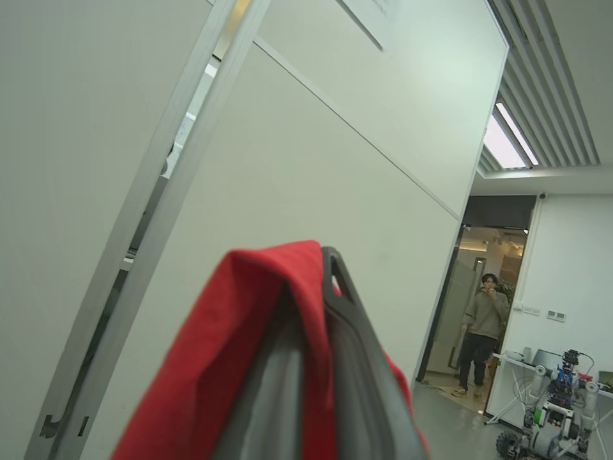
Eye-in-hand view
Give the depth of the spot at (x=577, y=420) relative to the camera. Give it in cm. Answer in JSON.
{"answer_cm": 207.7}
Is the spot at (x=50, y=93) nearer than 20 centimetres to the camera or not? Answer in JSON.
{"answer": false}
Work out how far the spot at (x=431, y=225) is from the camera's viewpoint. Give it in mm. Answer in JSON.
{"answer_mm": 1085}
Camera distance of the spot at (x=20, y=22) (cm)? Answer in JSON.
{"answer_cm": 40.1}
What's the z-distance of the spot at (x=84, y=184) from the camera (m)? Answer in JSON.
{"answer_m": 0.474}
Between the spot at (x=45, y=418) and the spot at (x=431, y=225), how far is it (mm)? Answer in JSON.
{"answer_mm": 1090}
